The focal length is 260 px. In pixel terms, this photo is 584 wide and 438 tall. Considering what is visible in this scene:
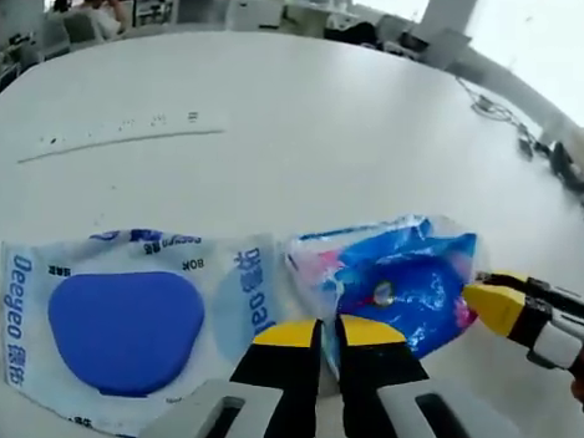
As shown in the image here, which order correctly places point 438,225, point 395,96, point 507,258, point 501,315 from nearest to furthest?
point 501,315 < point 438,225 < point 507,258 < point 395,96

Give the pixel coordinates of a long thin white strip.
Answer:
[121,136]

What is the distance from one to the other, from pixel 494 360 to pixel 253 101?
390 mm

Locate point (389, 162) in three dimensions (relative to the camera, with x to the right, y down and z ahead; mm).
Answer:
(110, -64, 281)

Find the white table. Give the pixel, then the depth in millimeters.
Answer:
[308, 136], 288 millimeters

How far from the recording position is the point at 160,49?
0.471 metres

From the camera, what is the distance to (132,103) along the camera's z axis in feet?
0.953

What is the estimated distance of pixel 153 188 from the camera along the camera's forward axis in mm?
203

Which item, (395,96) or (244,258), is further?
(395,96)

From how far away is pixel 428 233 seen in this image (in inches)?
6.94

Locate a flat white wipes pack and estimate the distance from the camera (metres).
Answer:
(127,322), 0.119 metres

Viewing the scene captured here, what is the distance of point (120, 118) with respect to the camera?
10.39 inches

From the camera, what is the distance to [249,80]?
0.376 metres

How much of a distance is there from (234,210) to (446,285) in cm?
16.7

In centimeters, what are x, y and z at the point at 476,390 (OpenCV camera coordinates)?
(12.5, 12.5, 12.3)

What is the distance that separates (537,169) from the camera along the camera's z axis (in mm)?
409

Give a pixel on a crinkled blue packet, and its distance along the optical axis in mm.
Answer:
(401,279), 157 mm

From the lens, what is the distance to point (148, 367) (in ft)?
0.349

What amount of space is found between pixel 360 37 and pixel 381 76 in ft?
5.928

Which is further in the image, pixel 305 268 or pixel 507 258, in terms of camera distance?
pixel 507 258

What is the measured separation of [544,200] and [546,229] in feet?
0.359
